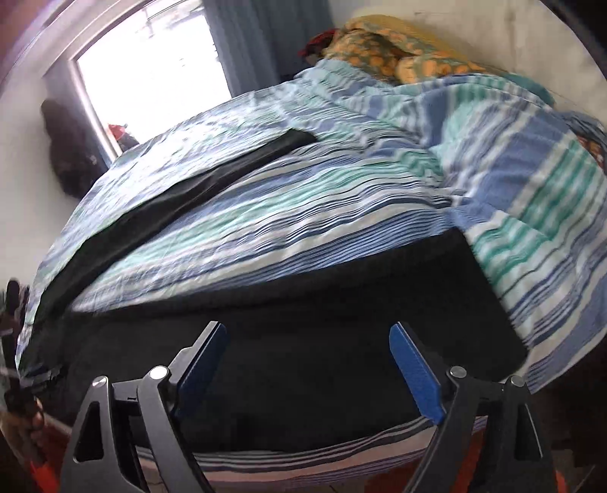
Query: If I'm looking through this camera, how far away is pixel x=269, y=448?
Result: Around 4.1 in.
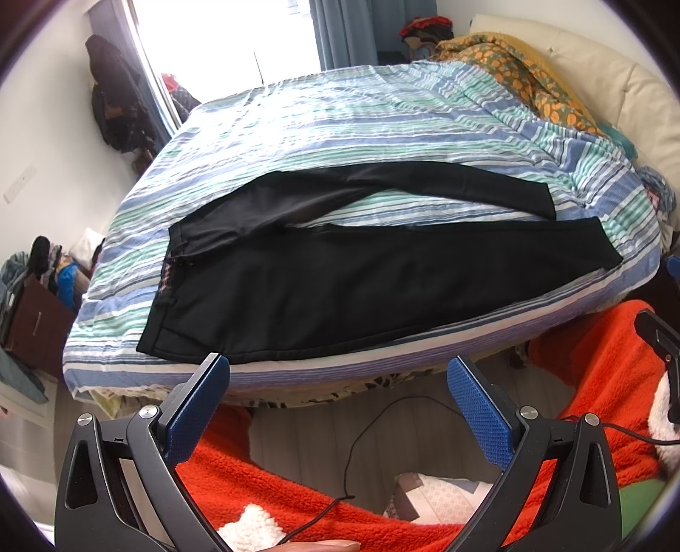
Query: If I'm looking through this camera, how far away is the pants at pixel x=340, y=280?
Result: Around 14.2 in.
